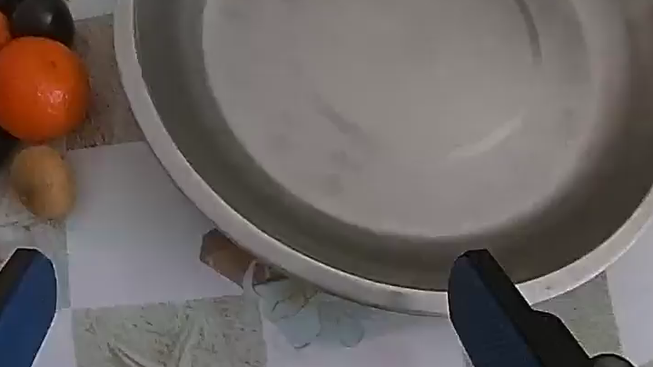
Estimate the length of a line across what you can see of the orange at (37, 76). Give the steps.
Physical size ≈ 3.8 cm
Edge pixels: (37, 37), (37, 142)
Apparent size = 142 − 37 = 105 px
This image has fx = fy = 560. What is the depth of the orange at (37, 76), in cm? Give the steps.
Distance = focal length × physical size ÷ apparent size = 560 × 3.8 ÷ 105 = 20.3 cm
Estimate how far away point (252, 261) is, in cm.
19.0
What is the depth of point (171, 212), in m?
0.199
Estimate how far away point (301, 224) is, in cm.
18.4
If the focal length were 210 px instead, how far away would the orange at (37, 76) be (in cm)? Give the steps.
Distance = focal length × physical size ÷ apparent size = 210 × 3.8 ÷ 105 = 7.6 cm
